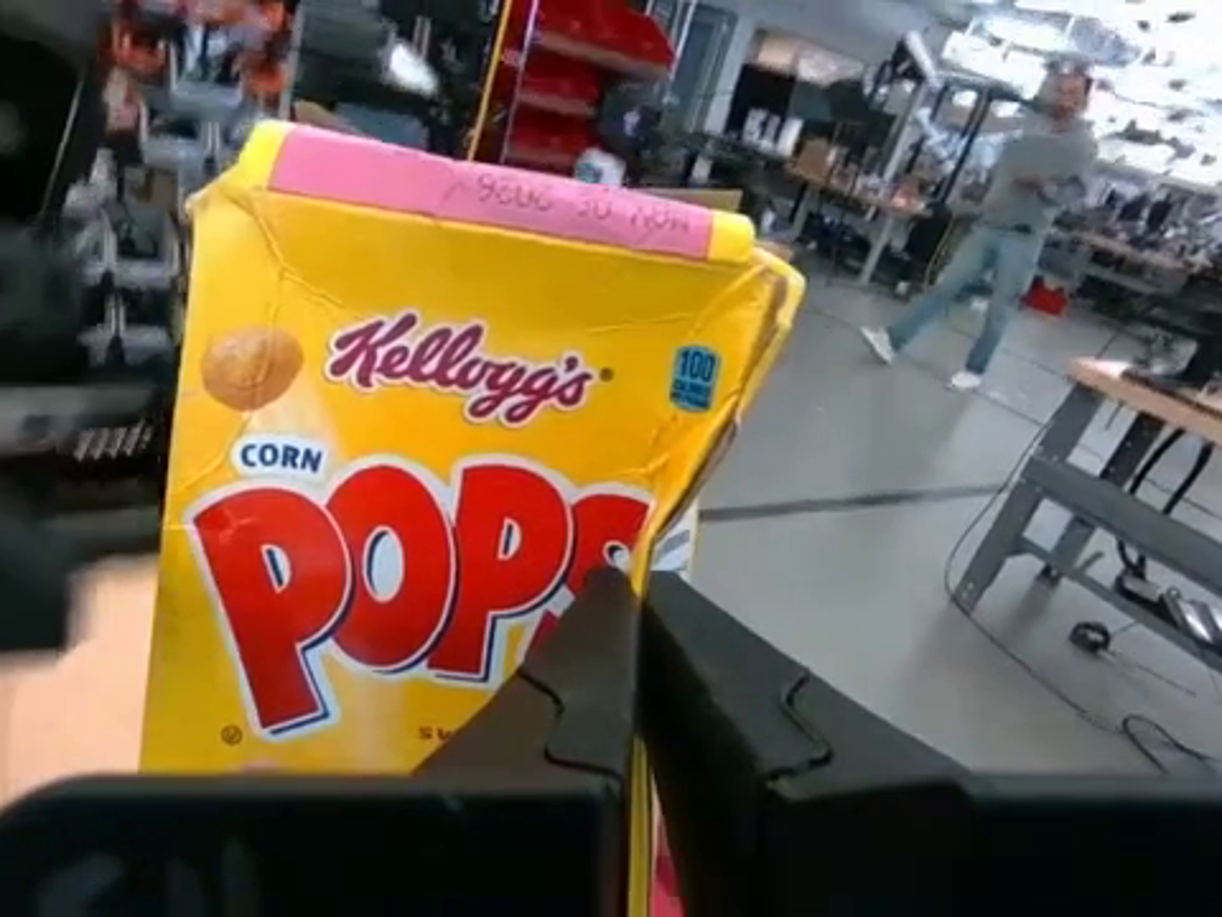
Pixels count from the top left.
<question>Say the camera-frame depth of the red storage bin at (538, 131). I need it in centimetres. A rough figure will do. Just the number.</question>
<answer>432</answer>
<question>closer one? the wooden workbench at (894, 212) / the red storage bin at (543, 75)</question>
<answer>red storage bin</answer>
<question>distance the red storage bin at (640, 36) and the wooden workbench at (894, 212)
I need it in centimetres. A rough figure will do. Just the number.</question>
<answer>224</answer>
